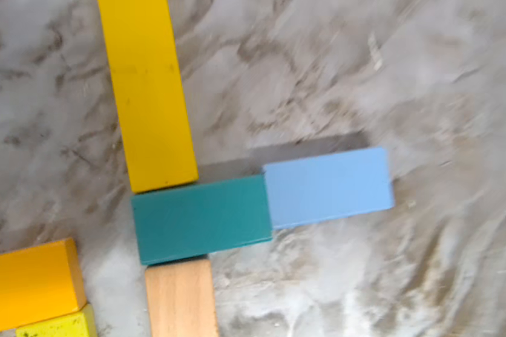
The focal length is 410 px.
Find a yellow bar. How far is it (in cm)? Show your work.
Position in the image: (144, 80)
Edges: (112, 85), (180, 73)
Apparent span = √((180 - 112)² + (85 - 73)²) = 69 px
Actual span ≈ 2.9 cm
Distance from the camera = focal length · actual span / apparent span = 410 · 2.9 / 69 = 17.2 cm
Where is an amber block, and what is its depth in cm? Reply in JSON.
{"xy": [0, 293], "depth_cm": 16.9}
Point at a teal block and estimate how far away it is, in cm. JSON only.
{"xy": [202, 217], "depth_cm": 18.1}
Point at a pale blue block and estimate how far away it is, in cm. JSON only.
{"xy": [327, 186], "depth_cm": 19.0}
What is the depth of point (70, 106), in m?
0.188
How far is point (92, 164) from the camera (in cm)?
18.9
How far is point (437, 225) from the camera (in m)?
0.214
